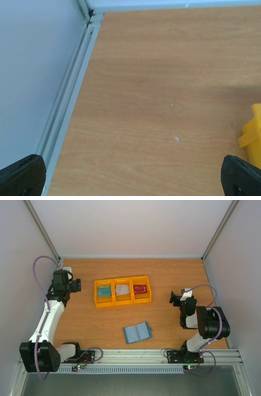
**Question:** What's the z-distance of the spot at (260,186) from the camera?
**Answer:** 6.5 cm.

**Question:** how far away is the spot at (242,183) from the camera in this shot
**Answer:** 7.5 cm.

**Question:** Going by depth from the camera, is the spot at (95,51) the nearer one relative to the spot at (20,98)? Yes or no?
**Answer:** No.

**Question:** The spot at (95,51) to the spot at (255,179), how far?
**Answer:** 40.6 cm.

